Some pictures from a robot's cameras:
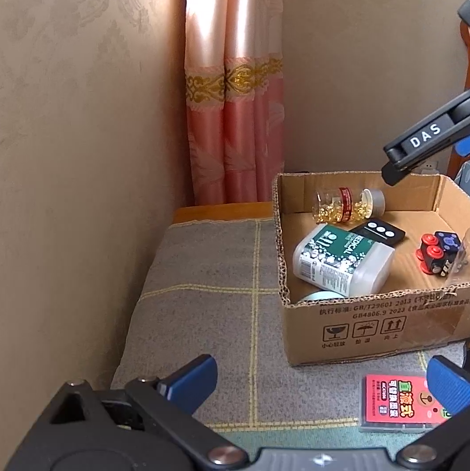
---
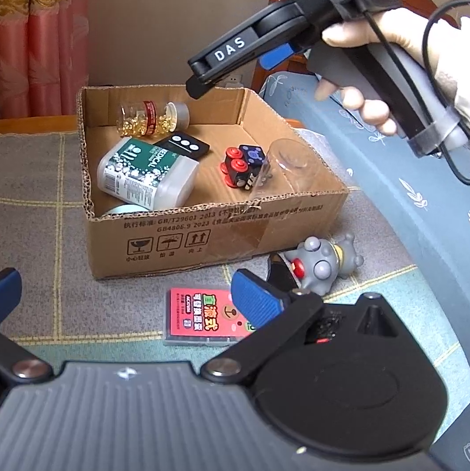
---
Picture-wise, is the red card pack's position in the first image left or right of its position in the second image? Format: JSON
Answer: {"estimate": "right"}
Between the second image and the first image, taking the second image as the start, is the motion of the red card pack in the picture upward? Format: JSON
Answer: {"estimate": "no"}
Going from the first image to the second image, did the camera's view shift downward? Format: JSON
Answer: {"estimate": "yes"}
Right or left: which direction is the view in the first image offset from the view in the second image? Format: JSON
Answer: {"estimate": "left"}
